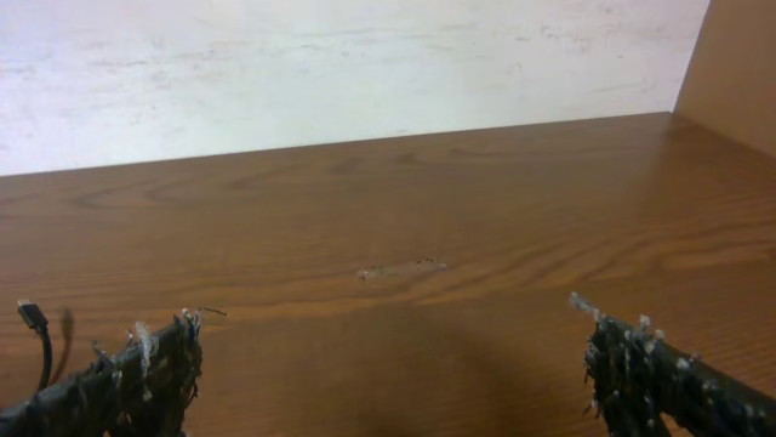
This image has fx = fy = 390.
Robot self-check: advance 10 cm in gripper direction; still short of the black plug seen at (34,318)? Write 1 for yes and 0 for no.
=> 1
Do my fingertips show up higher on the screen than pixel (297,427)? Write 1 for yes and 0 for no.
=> 1
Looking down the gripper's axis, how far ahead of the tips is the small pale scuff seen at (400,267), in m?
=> ~0.238 m
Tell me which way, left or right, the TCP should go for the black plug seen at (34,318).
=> Left
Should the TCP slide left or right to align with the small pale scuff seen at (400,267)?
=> Right
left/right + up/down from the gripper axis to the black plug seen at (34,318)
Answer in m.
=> Left: 0.285 m; down: 0.136 m
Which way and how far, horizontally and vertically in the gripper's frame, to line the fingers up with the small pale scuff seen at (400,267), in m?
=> Right: 0.013 m; down: 0.122 m
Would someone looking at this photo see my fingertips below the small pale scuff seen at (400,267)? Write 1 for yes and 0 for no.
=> 1
